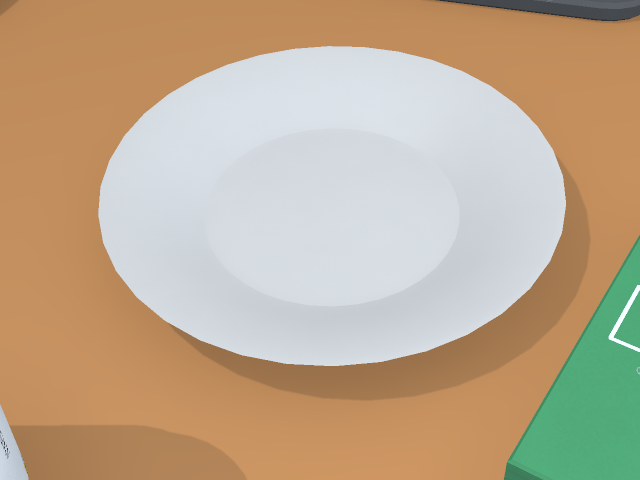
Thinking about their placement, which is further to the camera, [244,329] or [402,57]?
[402,57]

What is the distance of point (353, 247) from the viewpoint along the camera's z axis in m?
0.390

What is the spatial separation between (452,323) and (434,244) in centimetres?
5.1

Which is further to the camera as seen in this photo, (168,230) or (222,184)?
(222,184)

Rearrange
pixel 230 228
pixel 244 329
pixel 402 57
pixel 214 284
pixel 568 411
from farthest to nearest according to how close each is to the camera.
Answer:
1. pixel 402 57
2. pixel 230 228
3. pixel 214 284
4. pixel 244 329
5. pixel 568 411

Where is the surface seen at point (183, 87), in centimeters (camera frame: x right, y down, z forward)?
(-5.7, -6.3, 43.7)

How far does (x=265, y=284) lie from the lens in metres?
0.378

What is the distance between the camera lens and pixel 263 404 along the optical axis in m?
0.347

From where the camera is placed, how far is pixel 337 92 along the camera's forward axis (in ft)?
1.457

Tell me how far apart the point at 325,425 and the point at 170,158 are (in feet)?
0.439

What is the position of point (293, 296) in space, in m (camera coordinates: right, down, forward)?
(-0.009, 0.020, 0.374)

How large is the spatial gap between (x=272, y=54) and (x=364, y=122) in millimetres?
51

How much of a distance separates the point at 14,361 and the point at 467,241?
16.7 cm

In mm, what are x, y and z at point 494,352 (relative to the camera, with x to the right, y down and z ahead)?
(60, 38, 359)

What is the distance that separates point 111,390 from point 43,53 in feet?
0.664

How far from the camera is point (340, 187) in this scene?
1.355 ft

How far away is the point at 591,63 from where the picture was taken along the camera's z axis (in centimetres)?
47.2

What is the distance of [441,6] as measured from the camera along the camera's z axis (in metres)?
0.507

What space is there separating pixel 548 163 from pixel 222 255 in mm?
128

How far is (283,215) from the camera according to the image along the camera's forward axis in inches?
15.87

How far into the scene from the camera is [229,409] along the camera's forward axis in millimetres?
346

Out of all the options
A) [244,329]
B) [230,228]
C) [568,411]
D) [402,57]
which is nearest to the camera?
[568,411]

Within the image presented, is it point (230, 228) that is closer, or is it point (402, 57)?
point (230, 228)
